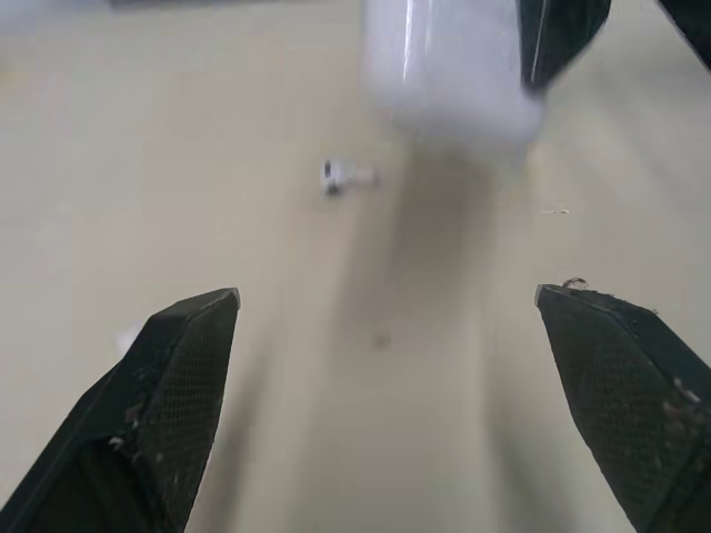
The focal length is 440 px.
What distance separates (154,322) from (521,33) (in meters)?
0.103

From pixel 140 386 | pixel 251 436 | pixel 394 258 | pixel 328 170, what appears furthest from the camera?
pixel 328 170

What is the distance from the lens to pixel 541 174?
0.743 ft

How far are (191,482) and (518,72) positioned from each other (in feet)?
0.357

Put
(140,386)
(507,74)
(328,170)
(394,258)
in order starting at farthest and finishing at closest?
(328,170)
(394,258)
(507,74)
(140,386)

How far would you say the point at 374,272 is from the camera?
0.618 ft

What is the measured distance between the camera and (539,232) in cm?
19.4

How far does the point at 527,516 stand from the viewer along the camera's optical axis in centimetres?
10.9

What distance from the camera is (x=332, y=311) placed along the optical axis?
0.573 ft

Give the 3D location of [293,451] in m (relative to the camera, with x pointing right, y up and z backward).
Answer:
(-0.019, -0.056, -0.133)

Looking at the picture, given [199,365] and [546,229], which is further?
[546,229]

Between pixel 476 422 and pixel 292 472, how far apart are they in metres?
0.057

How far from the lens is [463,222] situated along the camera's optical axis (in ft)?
0.675

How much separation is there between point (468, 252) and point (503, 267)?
0.017m

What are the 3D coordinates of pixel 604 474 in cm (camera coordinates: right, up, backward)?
(4.3, -3.6, -7.5)

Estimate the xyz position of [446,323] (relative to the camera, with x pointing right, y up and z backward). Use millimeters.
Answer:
(33, -21, -163)

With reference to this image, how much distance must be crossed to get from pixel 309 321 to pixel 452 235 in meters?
0.077

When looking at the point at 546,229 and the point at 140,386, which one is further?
the point at 546,229

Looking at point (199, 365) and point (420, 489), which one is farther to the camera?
point (420, 489)

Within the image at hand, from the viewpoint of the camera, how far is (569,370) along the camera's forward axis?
87mm

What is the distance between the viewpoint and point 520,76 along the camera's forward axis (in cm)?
10.2

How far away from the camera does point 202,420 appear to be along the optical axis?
0.077m
